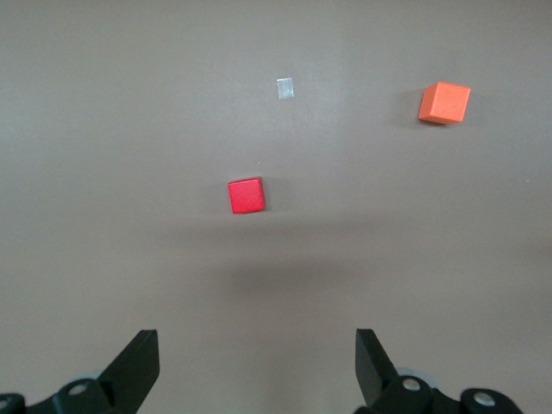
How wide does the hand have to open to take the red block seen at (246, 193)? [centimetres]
about 5 cm
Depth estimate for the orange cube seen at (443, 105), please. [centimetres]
about 49 cm
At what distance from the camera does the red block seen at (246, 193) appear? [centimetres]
about 51 cm
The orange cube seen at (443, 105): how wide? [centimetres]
about 6 cm
